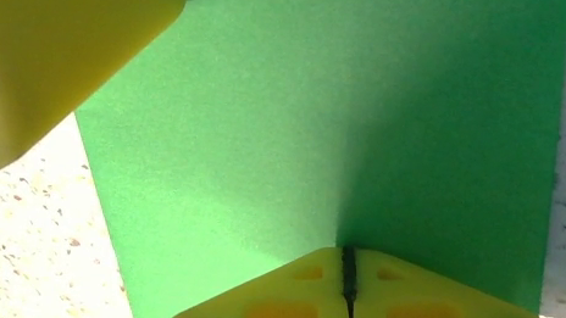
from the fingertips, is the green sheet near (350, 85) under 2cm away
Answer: No
